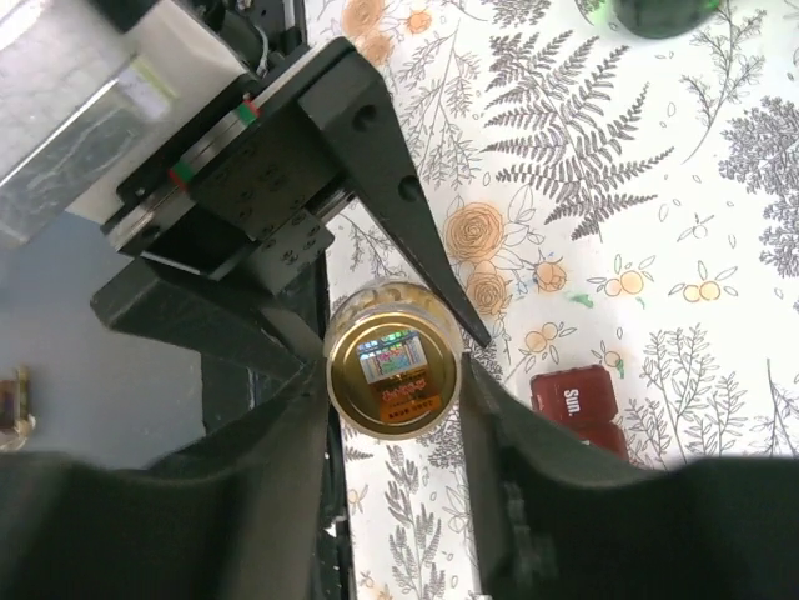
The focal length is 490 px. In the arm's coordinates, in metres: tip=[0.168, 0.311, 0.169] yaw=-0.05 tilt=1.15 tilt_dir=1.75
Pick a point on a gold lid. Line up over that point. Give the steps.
Gold lid: at (367, 388)
Spot straight below the gripper: (395, 368)
Error right in the picture ≈ -0.005 m
Error up in the picture ≈ -0.006 m
Picture right, in the arm's axes = (cos(yaw), sin(yaw)) = (cos(-0.05), sin(-0.05)) = (0.999, -0.050)
Picture up, in the arm's axes = (-sin(yaw), cos(yaw)) = (0.050, 0.999)
Move = error right × picture right + error up × picture up = -0.005 × (0.999, -0.050) + (-0.006) × (0.050, 0.999) = (-0.005, -0.006) m
New position = tip + move = (0.168, 0.311) + (-0.005, -0.006) = (0.163, 0.305) m
Length of the move = √((-0.005)² + (-0.006)²) = 0.008 m
Lined up to begin with (within 0.02 m)? 0.008 < 0.02, so yes
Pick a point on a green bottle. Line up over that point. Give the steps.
Green bottle: at (656, 19)
Spot straight below the gripper: (395, 368)
Error right in the picture ≈ 0.092 m
Error up in the picture ≈ 0.199 m
Picture right, in the arm's axes = (cos(yaw), sin(yaw)) = (cos(-0.05), sin(-0.05)) = (0.999, -0.050)
Picture up, in the arm's axes = (-sin(yaw), cos(yaw)) = (0.050, 0.999)
Move = error right × picture right + error up × picture up = 0.092 × (0.999, -0.050) + 0.199 × (0.050, 0.999) = (0.102, 0.194) m
New position = tip + move = (0.168, 0.311) + (0.102, 0.194) = (0.270, 0.505) m
Length of the move = √(0.102² + 0.194²) = 0.219 m
Lined up to begin with (within 0.02 m)? 0.219 ≥ 0.02, so no
